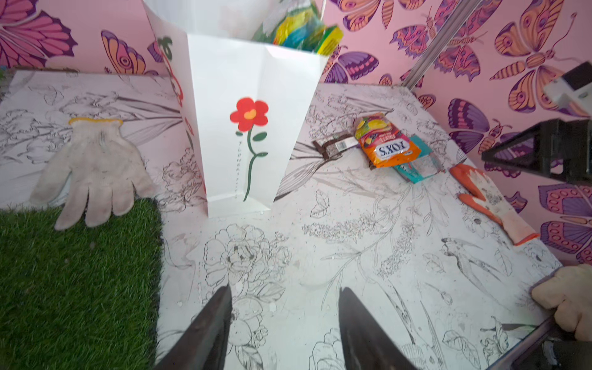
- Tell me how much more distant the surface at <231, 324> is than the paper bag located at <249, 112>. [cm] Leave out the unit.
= 7.4
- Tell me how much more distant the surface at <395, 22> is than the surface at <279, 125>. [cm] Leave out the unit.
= 40.9
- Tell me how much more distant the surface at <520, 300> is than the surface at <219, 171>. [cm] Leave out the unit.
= 15.4
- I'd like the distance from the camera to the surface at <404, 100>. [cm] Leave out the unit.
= 76.0
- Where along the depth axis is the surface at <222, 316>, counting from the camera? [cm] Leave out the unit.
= 8.1
